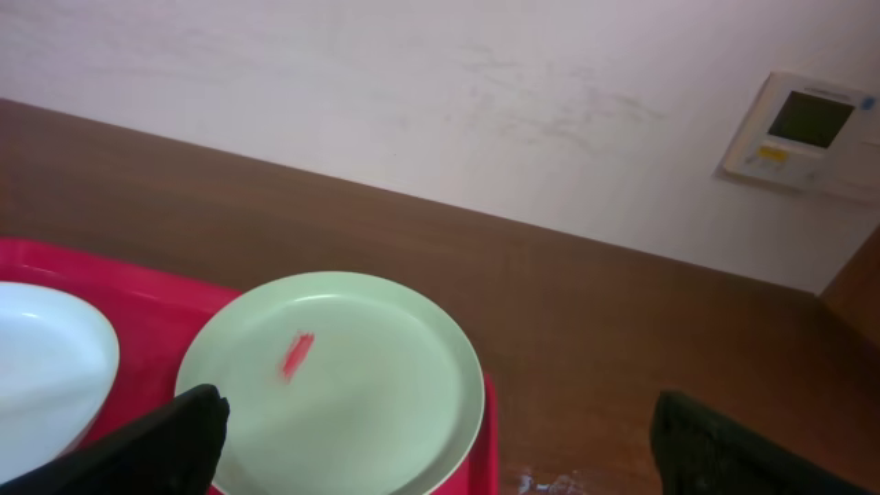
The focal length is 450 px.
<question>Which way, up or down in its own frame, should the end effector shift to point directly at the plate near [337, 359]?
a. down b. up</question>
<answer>a</answer>
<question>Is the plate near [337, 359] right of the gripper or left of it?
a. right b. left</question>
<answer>b</answer>
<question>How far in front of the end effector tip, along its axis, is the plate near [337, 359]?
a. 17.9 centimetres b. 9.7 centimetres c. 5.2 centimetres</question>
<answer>a</answer>
